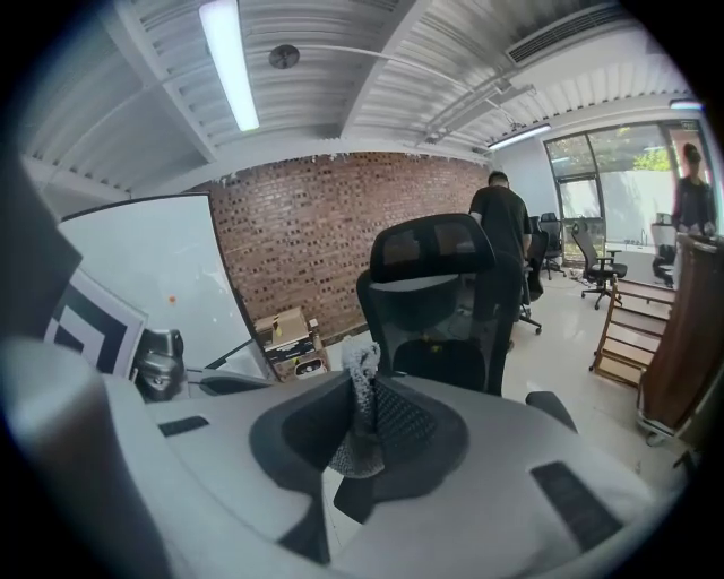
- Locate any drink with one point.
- I don't see the drink anywhere in the frame.
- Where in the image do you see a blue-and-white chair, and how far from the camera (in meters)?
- This image doesn't seem to have a blue-and-white chair in it.
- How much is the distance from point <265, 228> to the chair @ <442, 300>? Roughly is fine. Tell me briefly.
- Approximately 1.8 metres.
